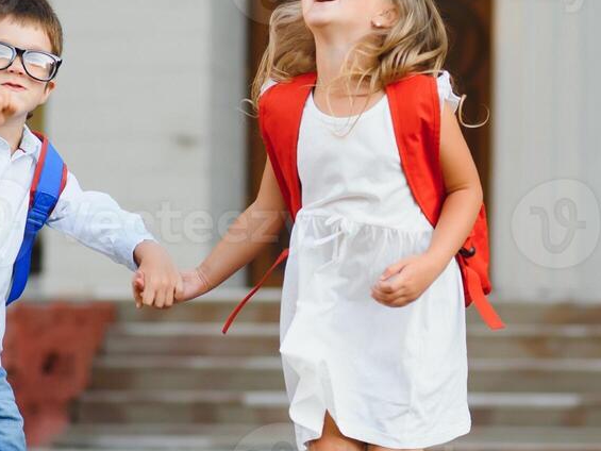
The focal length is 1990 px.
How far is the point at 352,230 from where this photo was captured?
14.8 feet

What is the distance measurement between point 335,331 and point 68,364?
355 inches

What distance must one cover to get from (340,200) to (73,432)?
8.70 m

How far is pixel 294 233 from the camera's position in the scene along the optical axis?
15.2 feet

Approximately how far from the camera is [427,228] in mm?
4542

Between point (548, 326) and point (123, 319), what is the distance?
118 inches

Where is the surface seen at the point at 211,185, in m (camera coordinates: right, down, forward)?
(-0.67, -0.30, 15.03)

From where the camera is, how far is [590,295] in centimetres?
1455

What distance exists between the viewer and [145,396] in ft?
43.2

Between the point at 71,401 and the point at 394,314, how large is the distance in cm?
892

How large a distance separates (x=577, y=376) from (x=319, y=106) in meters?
8.55

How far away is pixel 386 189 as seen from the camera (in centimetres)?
452

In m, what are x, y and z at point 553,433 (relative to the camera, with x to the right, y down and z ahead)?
(1.59, 1.31, 12.46)

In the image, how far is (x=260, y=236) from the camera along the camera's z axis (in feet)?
15.5

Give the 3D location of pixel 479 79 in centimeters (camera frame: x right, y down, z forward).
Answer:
(141, -116, 1576)

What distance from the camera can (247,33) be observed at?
15962 mm

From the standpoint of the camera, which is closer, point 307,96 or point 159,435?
point 307,96

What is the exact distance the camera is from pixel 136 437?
42.1ft

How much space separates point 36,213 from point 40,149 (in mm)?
161

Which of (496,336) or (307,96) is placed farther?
(496,336)
